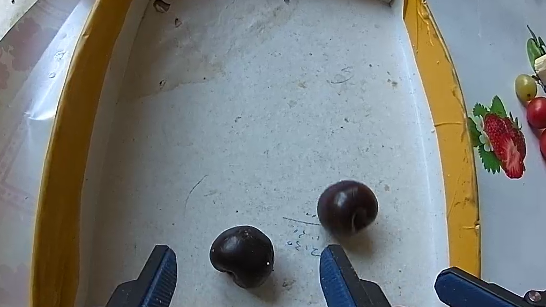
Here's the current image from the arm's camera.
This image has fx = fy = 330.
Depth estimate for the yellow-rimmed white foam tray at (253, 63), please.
approx. 18.4 centimetres
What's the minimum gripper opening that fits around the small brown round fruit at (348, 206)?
approx. 2.9 centimetres
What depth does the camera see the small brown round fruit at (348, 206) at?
approx. 14.4 centimetres
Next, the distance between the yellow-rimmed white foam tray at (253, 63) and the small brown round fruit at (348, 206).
approx. 9.7 centimetres
